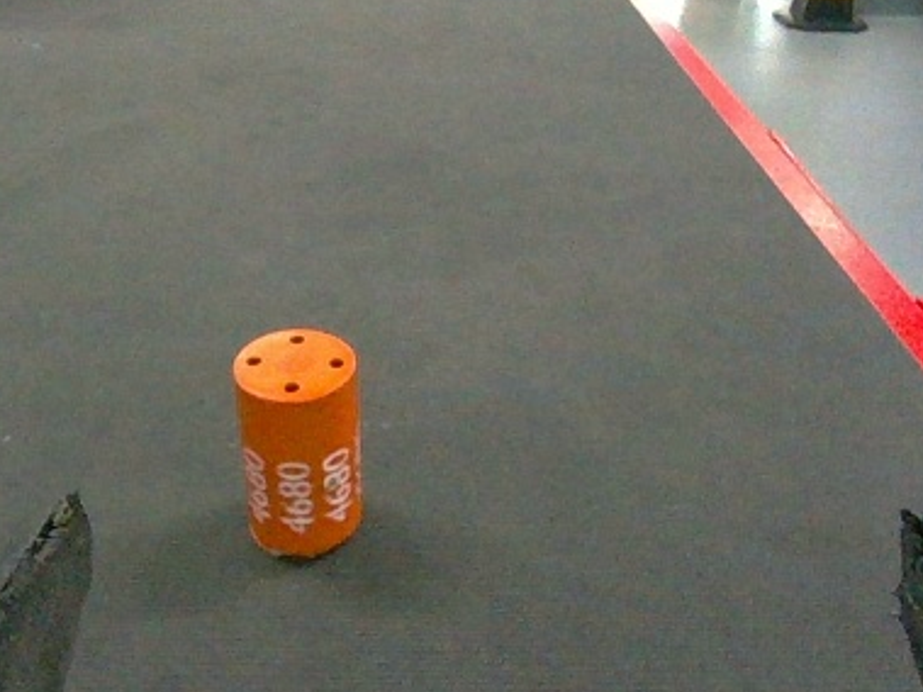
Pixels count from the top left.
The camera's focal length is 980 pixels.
how long the orange cap in real life
(Unit: centimetres)
Answer: About 8.8 cm
The orange cap width (centimetres)?
Answer: About 4.4 cm
distance camera the orange cap
(Unit: centimetres)
Answer: About 34.7 cm
